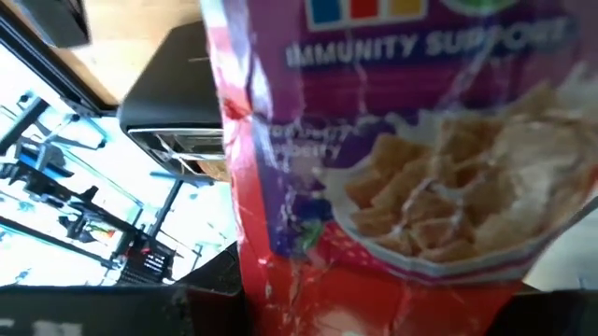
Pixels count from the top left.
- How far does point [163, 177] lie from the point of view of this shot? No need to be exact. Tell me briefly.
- Maybe 309cm.
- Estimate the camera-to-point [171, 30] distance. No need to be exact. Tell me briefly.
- Depth: 40cm.
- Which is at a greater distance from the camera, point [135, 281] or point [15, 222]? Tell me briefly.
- Probably point [15, 222].
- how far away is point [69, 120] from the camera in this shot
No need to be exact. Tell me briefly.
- I'd say 254cm.
